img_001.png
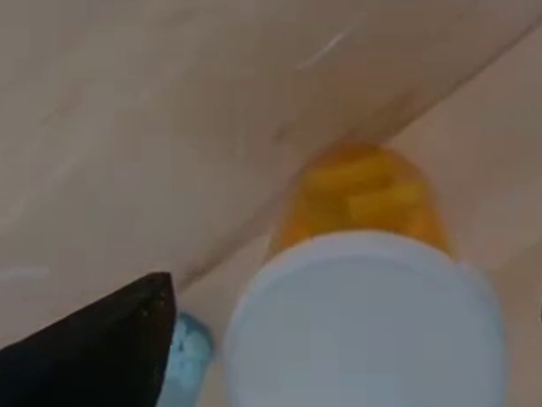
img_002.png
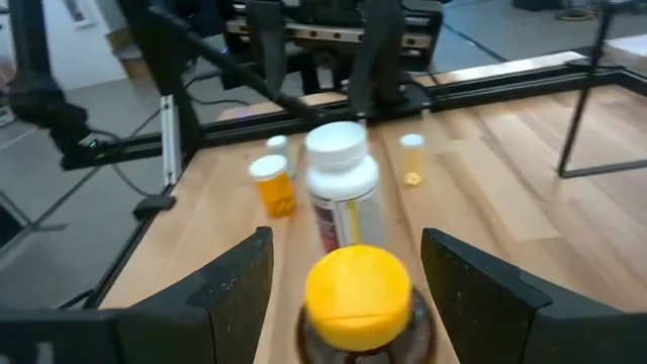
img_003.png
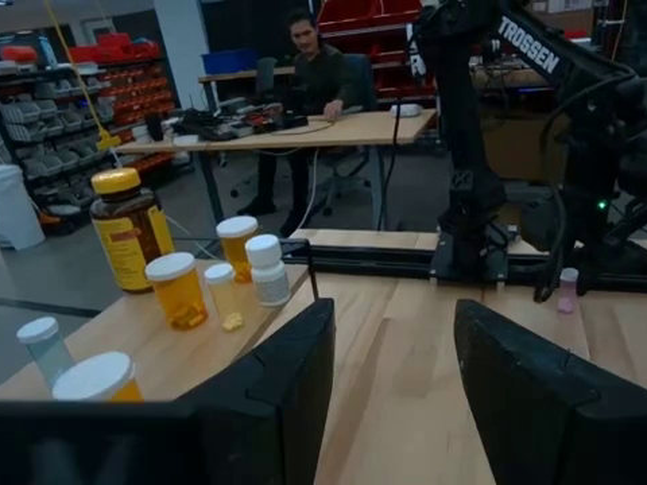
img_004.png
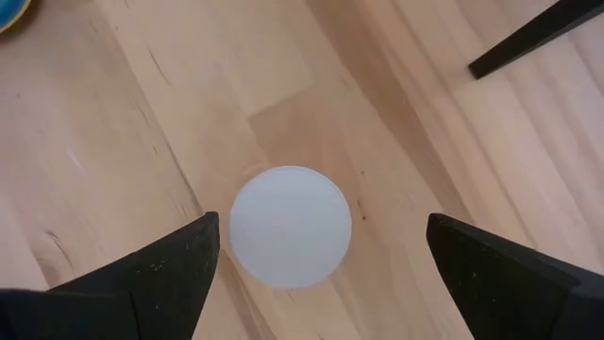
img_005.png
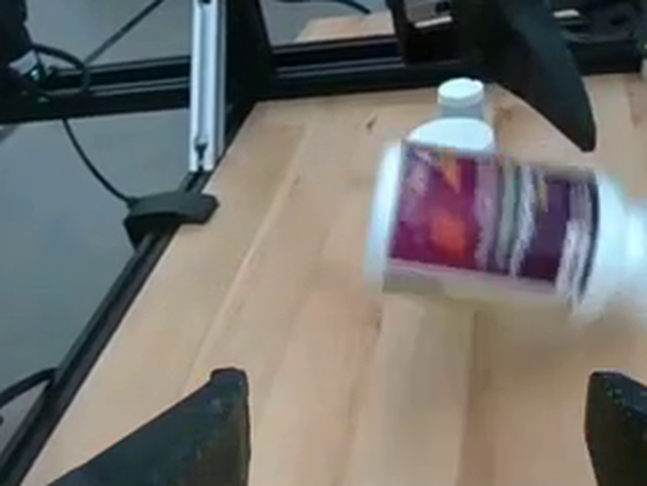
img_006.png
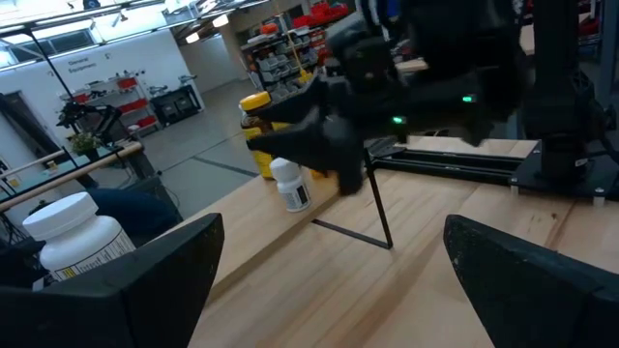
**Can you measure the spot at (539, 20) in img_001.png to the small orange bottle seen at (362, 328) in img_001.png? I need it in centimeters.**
Just about 8.8 centimeters.

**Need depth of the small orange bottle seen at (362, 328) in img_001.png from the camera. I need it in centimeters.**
Roughly 9.2 centimeters from the viewpoint.

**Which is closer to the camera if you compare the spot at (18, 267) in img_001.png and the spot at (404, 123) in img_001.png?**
The spot at (404, 123) in img_001.png, it seems.

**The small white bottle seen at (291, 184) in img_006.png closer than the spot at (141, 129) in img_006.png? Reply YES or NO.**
YES

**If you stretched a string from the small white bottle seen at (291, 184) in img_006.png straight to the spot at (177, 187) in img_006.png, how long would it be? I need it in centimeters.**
approx 375.9 centimeters

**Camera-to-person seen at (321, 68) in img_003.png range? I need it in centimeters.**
The person seen at (321, 68) in img_003.png sits about 299.6 centimeters away.

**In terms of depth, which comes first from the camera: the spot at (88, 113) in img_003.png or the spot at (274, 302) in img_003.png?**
The closer one is the spot at (274, 302) in img_003.png.

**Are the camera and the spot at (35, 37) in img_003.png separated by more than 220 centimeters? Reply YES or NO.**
YES

